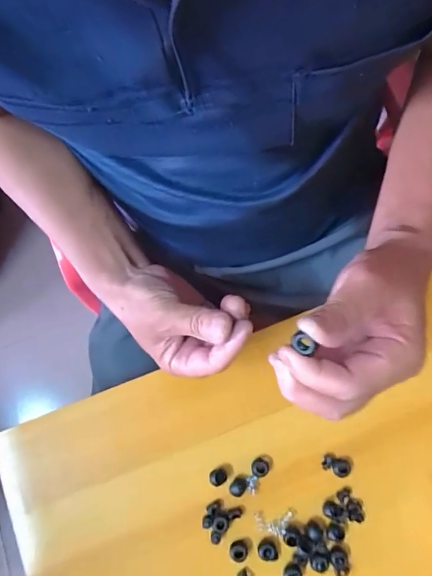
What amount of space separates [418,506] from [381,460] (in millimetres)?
45

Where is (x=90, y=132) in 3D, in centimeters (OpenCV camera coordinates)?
(-8.5, -10.5, 27.7)

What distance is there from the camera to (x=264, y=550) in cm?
34.3

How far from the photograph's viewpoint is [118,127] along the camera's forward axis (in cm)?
26.7

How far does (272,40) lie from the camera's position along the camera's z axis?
0.216 metres

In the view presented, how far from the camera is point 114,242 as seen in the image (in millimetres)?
363

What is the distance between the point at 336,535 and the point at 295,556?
0.131 feet

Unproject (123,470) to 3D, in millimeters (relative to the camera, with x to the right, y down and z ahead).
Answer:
(-92, 181, 405)

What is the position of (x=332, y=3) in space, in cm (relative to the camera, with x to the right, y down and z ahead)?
(5.8, -14.1, 20.3)

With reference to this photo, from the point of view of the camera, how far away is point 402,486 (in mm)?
370

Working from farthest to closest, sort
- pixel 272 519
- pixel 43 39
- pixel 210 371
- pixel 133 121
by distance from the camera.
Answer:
pixel 272 519 > pixel 210 371 > pixel 133 121 > pixel 43 39

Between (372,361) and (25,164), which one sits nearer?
(372,361)

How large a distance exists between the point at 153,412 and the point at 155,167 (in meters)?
0.256

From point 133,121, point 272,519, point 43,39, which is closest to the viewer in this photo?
point 43,39

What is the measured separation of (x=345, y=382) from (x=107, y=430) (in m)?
0.271

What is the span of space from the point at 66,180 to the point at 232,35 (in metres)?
0.213

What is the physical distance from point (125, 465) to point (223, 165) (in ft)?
0.991

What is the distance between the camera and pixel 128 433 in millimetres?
419

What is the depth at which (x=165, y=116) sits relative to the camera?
0.850 feet

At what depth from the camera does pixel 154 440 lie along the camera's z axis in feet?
1.407

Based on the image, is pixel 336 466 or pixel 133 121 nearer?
pixel 133 121

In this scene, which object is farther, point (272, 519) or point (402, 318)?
point (272, 519)

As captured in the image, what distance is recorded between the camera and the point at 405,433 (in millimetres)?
387
